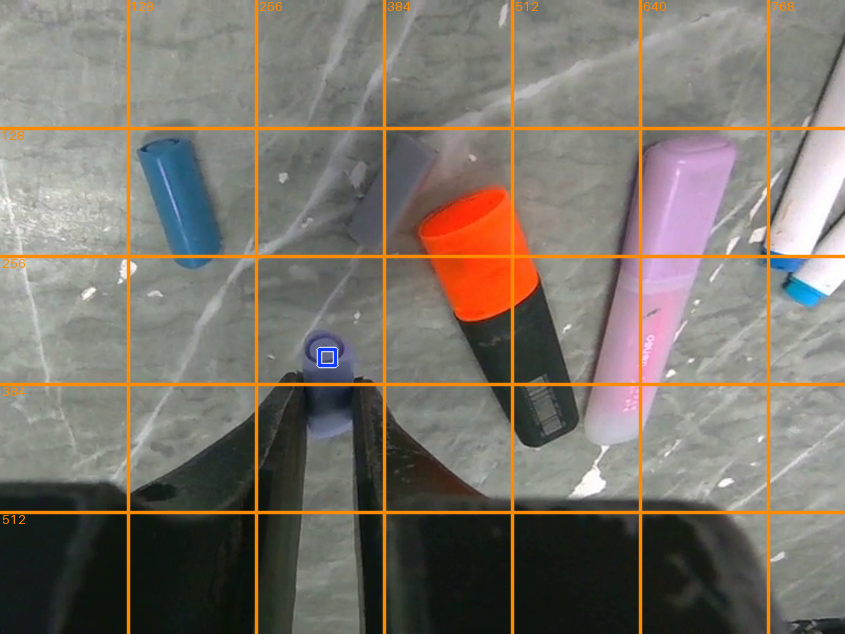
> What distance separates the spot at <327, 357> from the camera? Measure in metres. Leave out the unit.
0.134
